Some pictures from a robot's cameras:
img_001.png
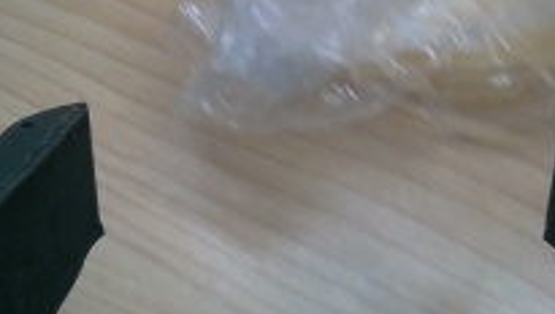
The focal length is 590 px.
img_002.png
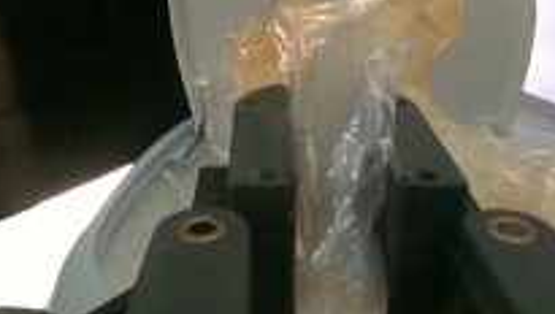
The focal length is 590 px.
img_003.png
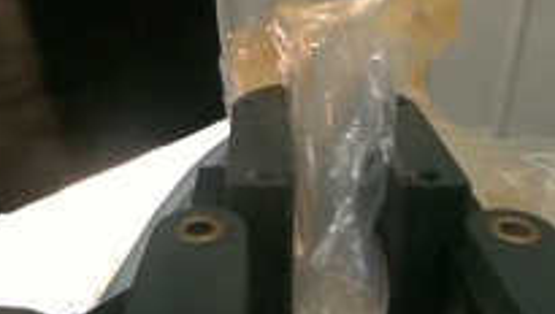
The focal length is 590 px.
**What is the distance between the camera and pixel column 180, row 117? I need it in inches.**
That's 56.1 in.

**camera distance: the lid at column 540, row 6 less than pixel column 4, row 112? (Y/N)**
Y

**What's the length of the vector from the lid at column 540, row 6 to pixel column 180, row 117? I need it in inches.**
I'd say 50.0 in.

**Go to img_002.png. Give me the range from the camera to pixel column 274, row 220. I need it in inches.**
Pixel column 274, row 220 sits about 3.2 in away.

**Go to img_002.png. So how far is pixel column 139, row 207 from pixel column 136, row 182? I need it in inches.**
Close to 0.5 in.

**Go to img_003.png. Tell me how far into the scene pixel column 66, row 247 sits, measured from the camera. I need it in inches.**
Its depth is about 46.0 in.

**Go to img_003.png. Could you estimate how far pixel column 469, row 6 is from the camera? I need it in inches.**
Roughly 8.1 in.

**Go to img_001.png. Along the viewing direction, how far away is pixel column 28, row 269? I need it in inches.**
Approximately 2.8 in.

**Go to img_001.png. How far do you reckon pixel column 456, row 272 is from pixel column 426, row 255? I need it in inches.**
Looks like 0.3 in.

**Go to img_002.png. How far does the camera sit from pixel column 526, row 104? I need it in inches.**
72.1 in from the camera.

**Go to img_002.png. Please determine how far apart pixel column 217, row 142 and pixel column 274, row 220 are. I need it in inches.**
Just about 9.9 in.

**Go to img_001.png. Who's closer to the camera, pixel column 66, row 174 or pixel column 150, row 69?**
Going with pixel column 66, row 174.

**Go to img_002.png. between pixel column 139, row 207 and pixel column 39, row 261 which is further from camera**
The more distant is pixel column 39, row 261.

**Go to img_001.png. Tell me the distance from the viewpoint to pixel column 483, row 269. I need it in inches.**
5.5 in, roughly.

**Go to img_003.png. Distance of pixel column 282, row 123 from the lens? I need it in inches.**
Close to 3.7 in.

